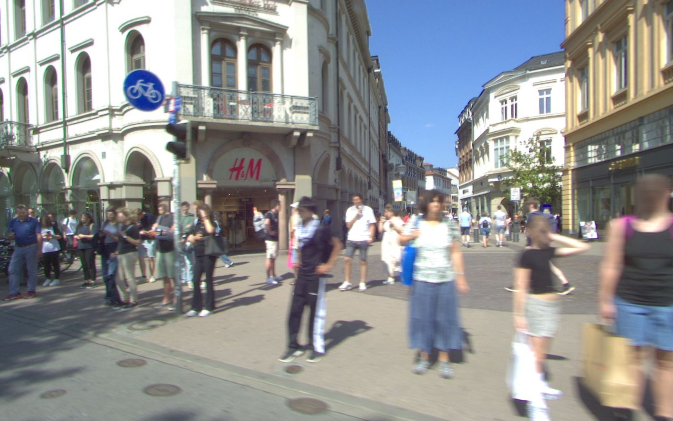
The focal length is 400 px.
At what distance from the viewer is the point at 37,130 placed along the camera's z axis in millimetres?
17416

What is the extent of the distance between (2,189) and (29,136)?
3.79m

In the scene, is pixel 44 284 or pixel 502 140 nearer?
pixel 44 284

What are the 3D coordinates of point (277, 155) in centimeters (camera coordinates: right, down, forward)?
(-213, -190, 1451)

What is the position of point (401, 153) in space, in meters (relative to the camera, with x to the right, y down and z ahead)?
(11.81, -9.82, 72.78)

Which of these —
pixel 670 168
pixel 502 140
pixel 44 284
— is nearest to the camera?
pixel 44 284

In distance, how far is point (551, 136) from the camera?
3526cm

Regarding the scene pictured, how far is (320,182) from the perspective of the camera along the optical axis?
17723 millimetres

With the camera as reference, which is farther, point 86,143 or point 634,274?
point 86,143

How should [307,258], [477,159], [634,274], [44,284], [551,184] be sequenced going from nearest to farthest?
[634,274] < [307,258] < [44,284] < [551,184] < [477,159]

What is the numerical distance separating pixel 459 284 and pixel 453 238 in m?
0.42

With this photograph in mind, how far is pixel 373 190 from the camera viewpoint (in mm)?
37073

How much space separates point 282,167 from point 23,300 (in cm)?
864

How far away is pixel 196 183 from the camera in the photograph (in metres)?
13.4

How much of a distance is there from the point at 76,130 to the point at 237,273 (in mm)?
10734

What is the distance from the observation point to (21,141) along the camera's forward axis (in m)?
16.6

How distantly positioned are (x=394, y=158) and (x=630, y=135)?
48756 mm

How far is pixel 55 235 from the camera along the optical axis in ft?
30.4

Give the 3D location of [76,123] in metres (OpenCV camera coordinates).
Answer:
(-10.36, -3.33, 15.87)

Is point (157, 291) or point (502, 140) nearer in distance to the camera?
point (157, 291)

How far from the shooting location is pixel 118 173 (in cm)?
1466

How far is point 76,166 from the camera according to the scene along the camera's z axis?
1585 cm

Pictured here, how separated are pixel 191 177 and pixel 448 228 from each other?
442 inches
